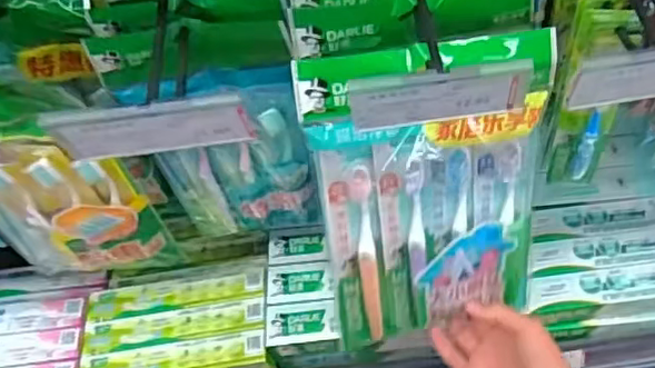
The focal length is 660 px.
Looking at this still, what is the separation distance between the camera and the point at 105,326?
0.743m

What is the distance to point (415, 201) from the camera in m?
0.495

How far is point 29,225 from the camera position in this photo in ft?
1.990

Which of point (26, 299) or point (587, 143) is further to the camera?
point (26, 299)

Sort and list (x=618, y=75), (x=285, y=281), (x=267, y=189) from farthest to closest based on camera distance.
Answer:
(x=285, y=281)
(x=267, y=189)
(x=618, y=75)

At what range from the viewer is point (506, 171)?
0.477 meters

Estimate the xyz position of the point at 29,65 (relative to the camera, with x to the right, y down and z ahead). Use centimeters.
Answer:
(-21.7, -9.1, 53.3)

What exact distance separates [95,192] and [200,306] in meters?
0.221

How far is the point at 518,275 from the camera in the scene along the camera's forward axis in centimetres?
56.4

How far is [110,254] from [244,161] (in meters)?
0.159

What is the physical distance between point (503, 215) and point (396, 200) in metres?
0.088

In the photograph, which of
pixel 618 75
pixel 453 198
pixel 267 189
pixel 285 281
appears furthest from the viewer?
pixel 285 281

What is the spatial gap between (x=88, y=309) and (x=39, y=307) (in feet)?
0.196

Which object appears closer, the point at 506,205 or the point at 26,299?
the point at 506,205

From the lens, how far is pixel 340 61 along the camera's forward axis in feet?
1.367

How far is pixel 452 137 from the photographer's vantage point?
45.1cm

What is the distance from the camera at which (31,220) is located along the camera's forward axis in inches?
23.46

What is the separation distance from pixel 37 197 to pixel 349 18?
295 mm

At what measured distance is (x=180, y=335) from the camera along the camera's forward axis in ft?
2.396

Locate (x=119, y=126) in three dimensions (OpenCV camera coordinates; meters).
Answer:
(-0.107, -0.032, 0.374)

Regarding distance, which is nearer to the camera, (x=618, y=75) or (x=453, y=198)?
(x=618, y=75)

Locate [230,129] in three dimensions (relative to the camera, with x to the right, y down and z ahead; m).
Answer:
(-0.051, -0.032, 0.384)

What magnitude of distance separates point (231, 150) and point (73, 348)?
0.985 feet
